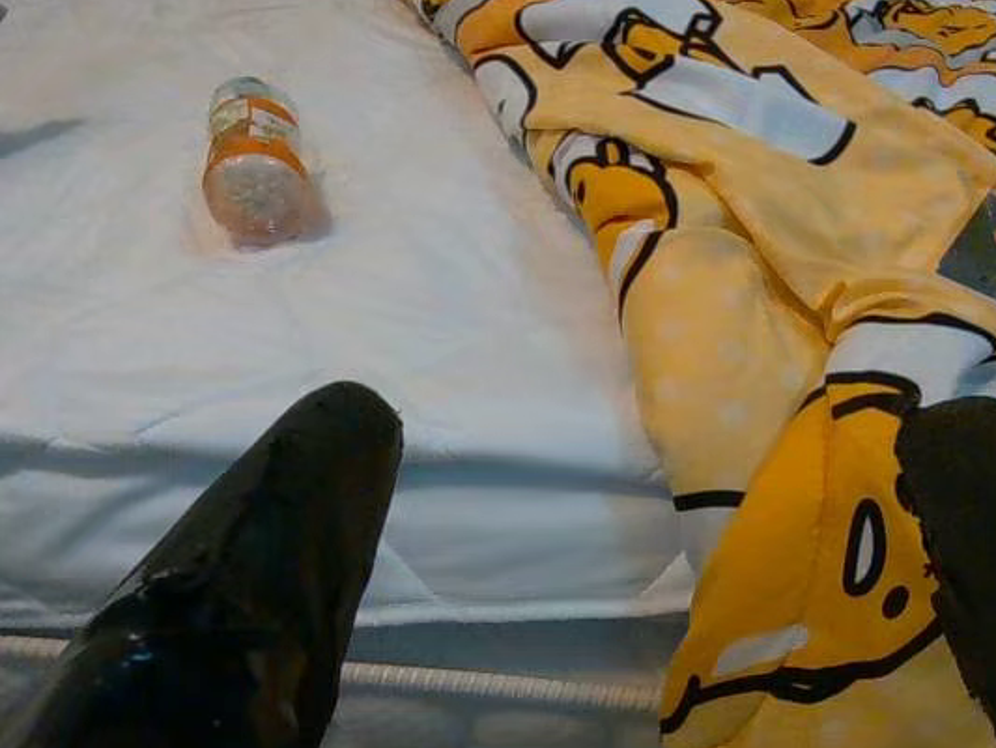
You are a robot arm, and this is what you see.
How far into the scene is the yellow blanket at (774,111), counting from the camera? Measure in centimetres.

Maybe 42.8 cm.

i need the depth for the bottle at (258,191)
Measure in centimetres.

I'd say 42.2 cm.

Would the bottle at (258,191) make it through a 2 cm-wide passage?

no

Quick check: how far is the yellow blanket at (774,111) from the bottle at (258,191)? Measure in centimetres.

~29.0 cm

